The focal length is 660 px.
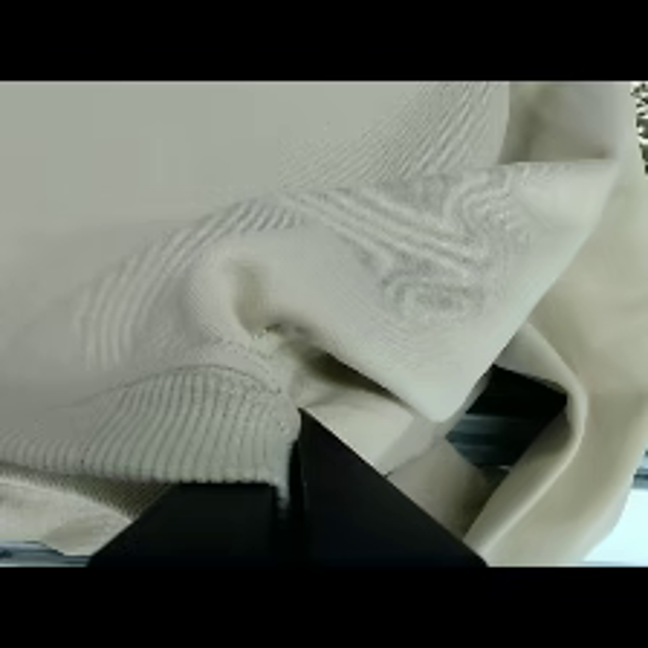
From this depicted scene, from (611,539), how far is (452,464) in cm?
13.2

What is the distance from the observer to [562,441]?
1.264 feet

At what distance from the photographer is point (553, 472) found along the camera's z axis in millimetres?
375

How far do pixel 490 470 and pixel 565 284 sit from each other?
138 mm

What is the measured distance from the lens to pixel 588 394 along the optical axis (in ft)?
1.380

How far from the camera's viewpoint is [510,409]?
450mm

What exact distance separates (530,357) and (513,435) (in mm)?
79

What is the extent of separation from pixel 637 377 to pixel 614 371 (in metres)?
0.013

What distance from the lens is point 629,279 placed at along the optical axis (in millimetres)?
407

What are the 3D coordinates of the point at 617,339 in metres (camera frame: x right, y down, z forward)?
(0.207, -0.012, 0.409)

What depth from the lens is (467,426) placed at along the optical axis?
1.485ft

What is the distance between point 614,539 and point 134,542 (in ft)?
1.427

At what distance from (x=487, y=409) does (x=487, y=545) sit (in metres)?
0.100

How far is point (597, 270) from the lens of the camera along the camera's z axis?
408mm

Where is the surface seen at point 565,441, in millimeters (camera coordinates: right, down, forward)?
(163, 47, 381)

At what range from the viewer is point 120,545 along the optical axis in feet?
0.476

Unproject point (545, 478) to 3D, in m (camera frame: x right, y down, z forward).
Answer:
(0.150, 0.068, 0.377)

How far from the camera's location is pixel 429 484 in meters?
0.455
